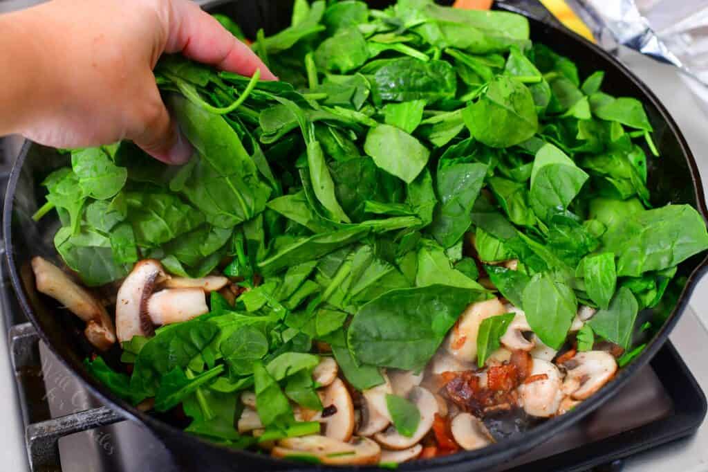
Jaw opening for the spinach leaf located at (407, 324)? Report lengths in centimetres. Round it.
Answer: 4 cm.
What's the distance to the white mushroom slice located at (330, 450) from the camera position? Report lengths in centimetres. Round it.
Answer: 40 cm.
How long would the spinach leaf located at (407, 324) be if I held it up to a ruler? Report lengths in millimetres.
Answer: 62 mm.
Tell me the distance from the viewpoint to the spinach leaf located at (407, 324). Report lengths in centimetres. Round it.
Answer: 43 cm.
